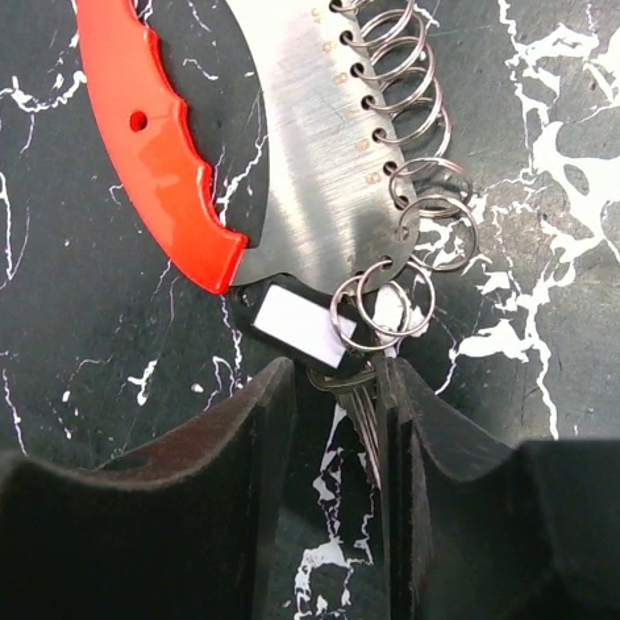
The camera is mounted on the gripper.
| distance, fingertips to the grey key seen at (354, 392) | 0.5 inches |
